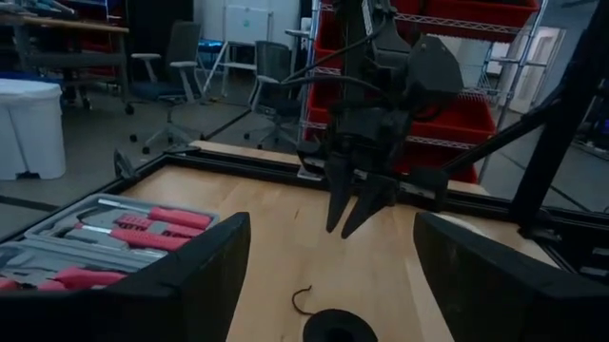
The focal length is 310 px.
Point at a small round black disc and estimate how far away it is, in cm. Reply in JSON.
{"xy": [335, 326], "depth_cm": 29.4}
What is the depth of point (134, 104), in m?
4.303
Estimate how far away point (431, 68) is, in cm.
33.9
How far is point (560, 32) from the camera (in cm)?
390.2
